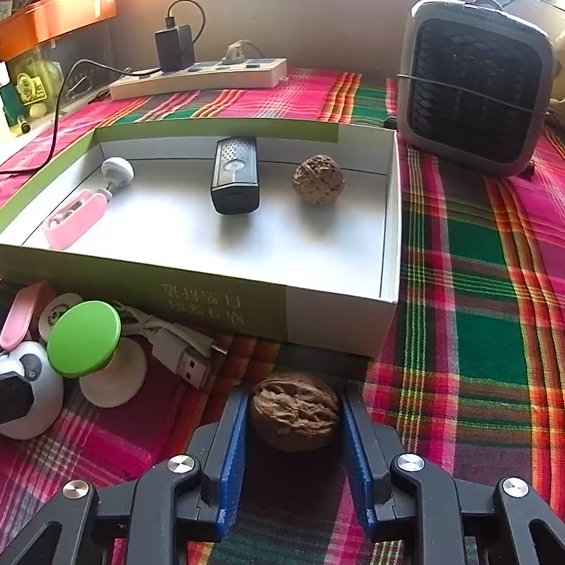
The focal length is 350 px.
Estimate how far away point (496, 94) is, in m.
0.183
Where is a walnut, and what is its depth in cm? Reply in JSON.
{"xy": [296, 419], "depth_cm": 10.2}
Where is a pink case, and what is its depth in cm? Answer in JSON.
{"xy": [73, 217], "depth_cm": 18.5}
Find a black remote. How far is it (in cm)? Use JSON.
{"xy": [235, 173], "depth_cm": 18.8}
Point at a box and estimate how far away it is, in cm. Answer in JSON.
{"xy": [333, 318], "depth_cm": 12.4}
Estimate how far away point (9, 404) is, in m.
0.101
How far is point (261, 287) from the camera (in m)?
0.119
